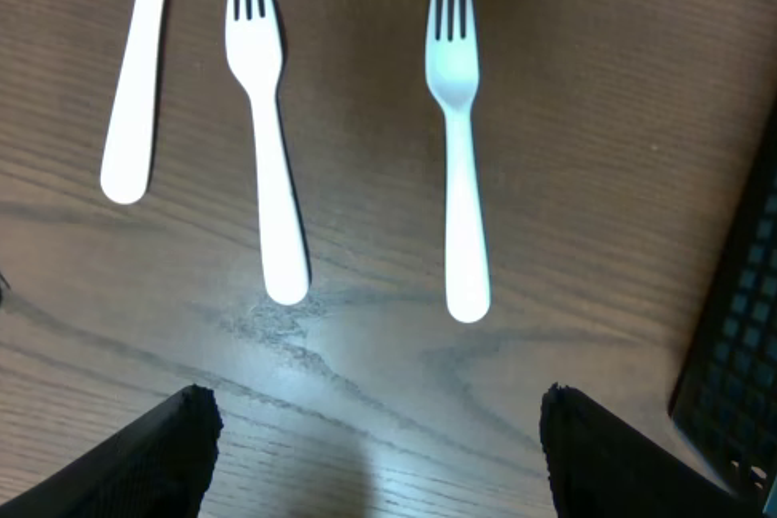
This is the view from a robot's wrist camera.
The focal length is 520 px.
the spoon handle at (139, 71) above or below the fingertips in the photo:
Above.
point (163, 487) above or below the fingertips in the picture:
Below.
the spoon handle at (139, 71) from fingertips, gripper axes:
11 cm left, 3 cm up, 18 cm forward.
